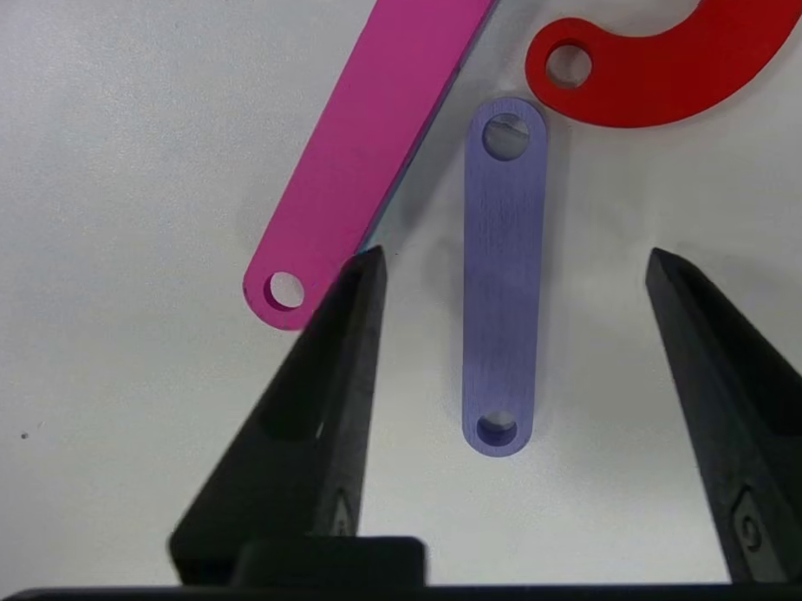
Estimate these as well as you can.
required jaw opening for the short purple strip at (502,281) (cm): 2
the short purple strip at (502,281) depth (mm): 132
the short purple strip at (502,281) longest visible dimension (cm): 9
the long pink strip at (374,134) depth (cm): 12
